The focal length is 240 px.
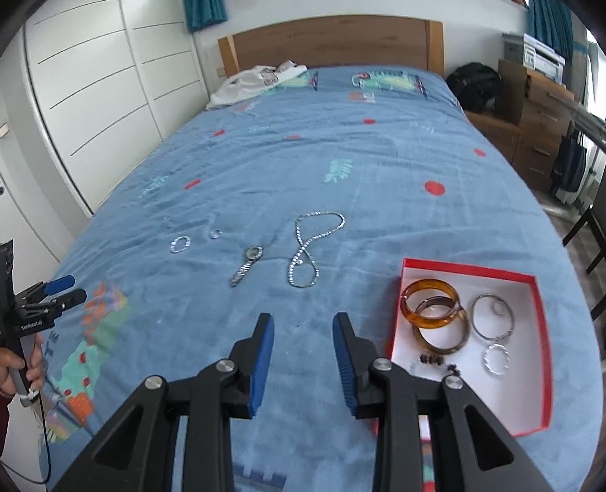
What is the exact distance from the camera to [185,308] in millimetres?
313

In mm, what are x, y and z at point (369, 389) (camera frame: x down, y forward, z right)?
(48, 69, 22)

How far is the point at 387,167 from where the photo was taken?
484 millimetres

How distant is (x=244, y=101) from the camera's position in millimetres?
1119

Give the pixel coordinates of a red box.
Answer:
(543,385)

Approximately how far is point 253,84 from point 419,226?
129.1cm

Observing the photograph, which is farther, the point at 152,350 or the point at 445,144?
the point at 445,144

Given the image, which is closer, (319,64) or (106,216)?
(106,216)

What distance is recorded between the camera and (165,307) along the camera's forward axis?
1.050ft

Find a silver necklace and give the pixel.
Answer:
[304,247]

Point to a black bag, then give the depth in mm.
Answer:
[478, 87], 917 mm

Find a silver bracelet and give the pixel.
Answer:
[180, 244]

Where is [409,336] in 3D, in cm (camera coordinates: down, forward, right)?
(10.1, 24.1, 12.1)

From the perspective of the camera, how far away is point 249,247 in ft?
1.220

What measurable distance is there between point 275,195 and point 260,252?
0.458 ft

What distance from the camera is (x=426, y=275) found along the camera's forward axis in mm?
281

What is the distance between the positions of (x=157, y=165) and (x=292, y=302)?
77.0 cm

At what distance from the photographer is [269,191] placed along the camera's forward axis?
466 mm

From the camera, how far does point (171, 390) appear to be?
0.062 m

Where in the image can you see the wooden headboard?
(330, 40)

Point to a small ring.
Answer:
[216, 233]

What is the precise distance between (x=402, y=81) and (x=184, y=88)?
4.913ft

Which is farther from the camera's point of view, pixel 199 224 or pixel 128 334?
pixel 199 224
